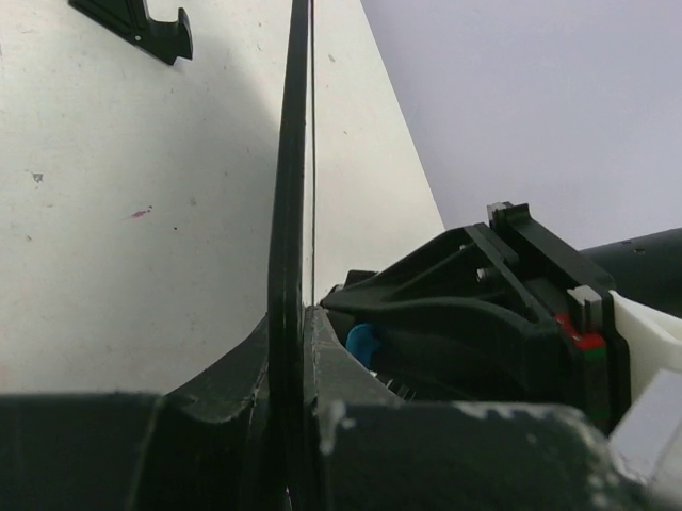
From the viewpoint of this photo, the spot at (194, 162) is 30 cm away.
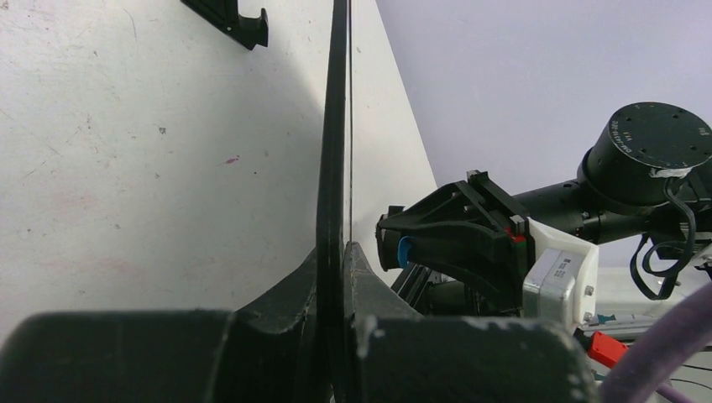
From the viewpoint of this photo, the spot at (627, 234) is 28 cm away.
